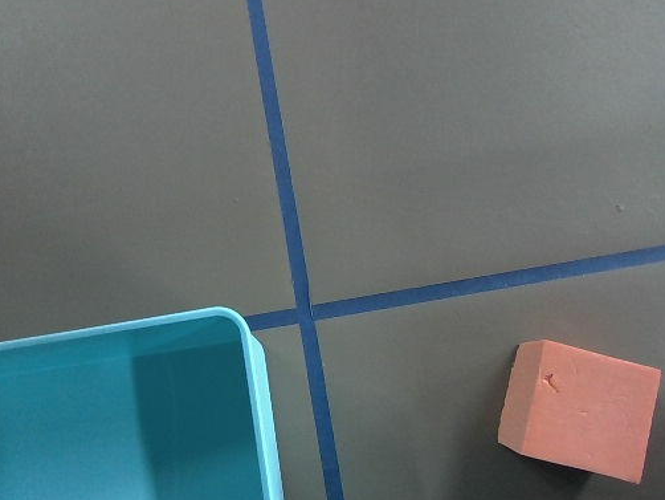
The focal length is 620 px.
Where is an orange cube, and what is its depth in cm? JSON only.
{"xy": [580, 406], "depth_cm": 32.0}
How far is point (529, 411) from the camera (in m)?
0.32
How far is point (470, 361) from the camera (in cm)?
38.1
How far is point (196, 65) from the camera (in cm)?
40.4
